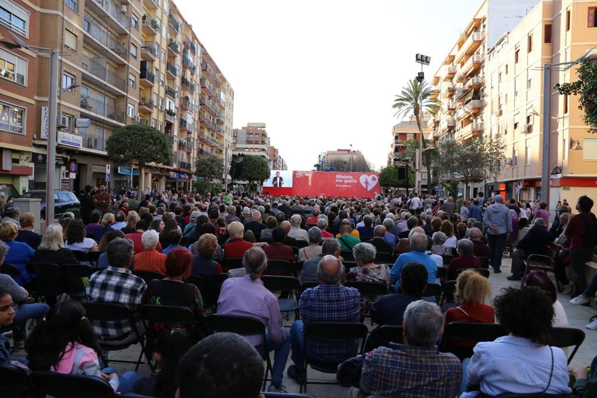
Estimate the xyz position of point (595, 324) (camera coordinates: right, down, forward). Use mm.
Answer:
(4397, 1851, 6527)

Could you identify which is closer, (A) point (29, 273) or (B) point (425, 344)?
(B) point (425, 344)

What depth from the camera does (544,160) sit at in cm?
1368

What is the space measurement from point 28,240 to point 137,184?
37345 mm

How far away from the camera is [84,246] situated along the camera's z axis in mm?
6883

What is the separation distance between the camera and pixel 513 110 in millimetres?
38844

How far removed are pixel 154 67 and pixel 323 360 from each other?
45.6m

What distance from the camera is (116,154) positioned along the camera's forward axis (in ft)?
99.7

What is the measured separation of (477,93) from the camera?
1948 inches

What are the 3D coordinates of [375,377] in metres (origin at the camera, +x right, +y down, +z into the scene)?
(0.48, 1.11, 2.75)

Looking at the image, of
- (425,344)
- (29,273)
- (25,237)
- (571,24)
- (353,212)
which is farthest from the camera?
(571,24)

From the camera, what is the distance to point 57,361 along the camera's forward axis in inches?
112

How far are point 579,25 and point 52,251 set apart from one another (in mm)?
35369

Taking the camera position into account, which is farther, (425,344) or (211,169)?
(211,169)

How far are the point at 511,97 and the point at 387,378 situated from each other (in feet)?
138

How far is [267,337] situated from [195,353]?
2.95 meters

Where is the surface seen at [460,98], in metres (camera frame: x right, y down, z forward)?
(20.25, -12.54, 55.00)

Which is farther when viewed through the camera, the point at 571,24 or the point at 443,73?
the point at 443,73

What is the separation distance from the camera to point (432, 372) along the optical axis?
8.81ft

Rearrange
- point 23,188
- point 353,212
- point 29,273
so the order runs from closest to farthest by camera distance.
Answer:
point 29,273
point 353,212
point 23,188

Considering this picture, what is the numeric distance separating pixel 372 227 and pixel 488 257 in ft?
10.8

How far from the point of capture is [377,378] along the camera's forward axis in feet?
9.00

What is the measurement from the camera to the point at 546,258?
29.9ft
